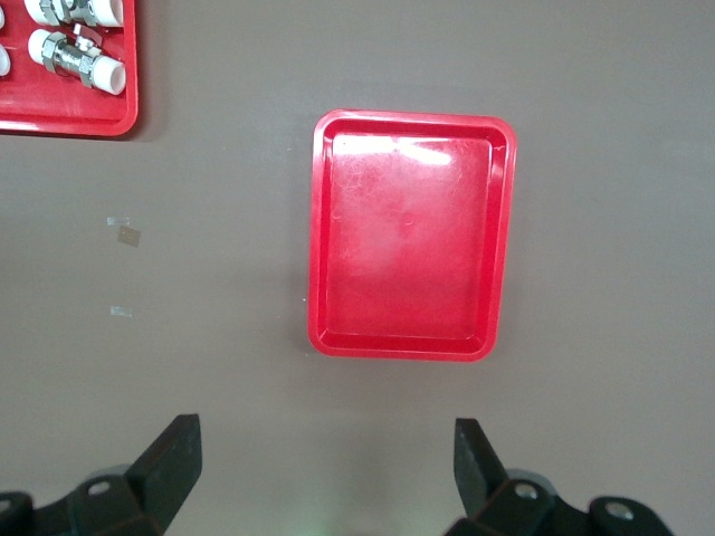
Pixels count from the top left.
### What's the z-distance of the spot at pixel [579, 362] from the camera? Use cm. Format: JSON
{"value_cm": 64.1}

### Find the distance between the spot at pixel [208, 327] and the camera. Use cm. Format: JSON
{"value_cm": 62.8}

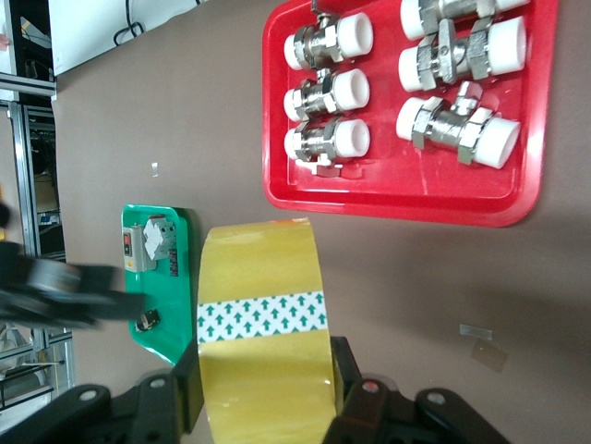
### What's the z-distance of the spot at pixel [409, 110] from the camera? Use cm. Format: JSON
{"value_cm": 33.5}

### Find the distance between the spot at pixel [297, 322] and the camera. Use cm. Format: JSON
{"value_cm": 13.0}

